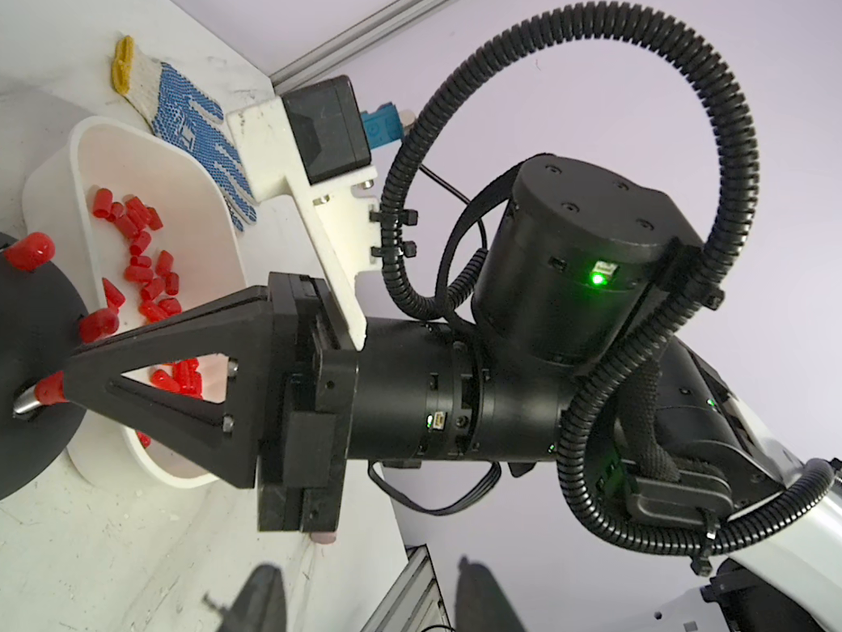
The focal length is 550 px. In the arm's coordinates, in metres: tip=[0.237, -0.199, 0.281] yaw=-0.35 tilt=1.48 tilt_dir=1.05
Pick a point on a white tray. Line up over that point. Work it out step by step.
White tray: at (49, 184)
Going straight down, the gripper lands at: (380, 595)
Offset right in the image ~ -0.039 m
Offset up in the image ~ 0.272 m
Image right, in the arm's axes = (cos(yaw), sin(yaw)) = (cos(-0.35), sin(-0.35)) = (0.939, -0.343)
Image up, in the arm's axes = (-sin(yaw), cos(yaw)) = (0.343, 0.939)
Move = offset right * image right + offset up * image up = -0.039 * (0.939, -0.343) + 0.272 * (0.343, 0.939) = (0.057, 0.269) m
New position = tip + move = (0.237, -0.199) + (0.057, 0.269) = (0.294, 0.070) m
Length of the move = sqrt(0.057**2 + 0.269**2) = 0.275 m
Lined up already (within 0.02 m)? 0.275 >= 0.02, so no
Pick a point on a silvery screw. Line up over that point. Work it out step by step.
Silvery screw: at (23, 407)
Going straight down, the gripper lands at: (380, 595)
Offset right in the image ~ -0.007 m
Offset up in the image ~ 0.095 m
Image right, in the arm's axes = (cos(yaw), sin(yaw)) = (cos(-0.35), sin(-0.35)) = (0.939, -0.343)
Image up, in the arm's axes = (-sin(yaw), cos(yaw)) = (0.343, 0.939)
Move = offset right * image right + offset up * image up = -0.007 * (0.939, -0.343) + 0.095 * (0.343, 0.939) = (0.026, 0.092) m
New position = tip + move = (0.237, -0.199) + (0.026, 0.092) = (0.263, -0.107) m
Length of the move = sqrt(0.026**2 + 0.092**2) = 0.096 m
Lined up already (within 0.02 m)? 0.096 >= 0.02, so no
